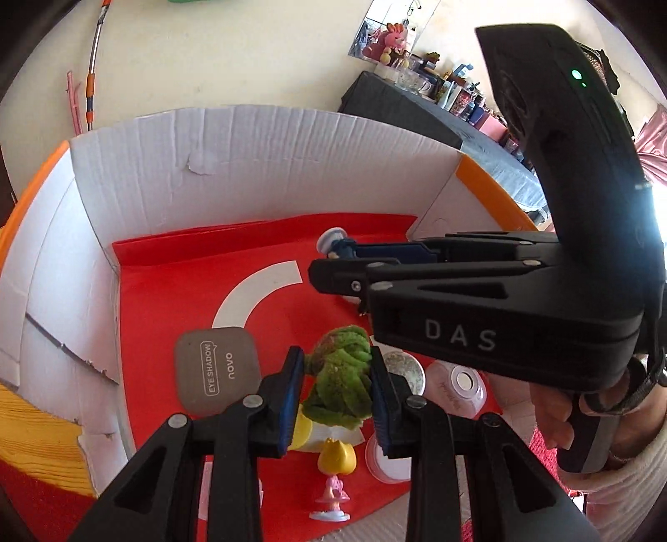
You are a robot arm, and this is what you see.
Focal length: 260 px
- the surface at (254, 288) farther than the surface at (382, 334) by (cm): 10.3
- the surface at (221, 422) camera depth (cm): 6.6
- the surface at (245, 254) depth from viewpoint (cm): 17.9
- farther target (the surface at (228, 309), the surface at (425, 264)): surface at (228, 309)
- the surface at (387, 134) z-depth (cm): 14.7
